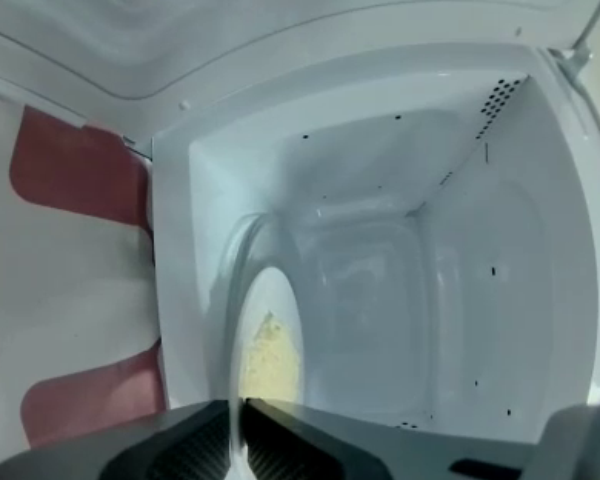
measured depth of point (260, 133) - 12.4 centimetres
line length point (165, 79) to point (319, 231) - 28.0 centimetres
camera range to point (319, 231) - 34.3 centimetres
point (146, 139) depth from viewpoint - 10.9 centimetres
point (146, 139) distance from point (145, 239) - 5.8 centimetres
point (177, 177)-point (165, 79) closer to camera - point (165, 79)
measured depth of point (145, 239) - 11.8 centimetres
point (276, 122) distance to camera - 11.9 centimetres
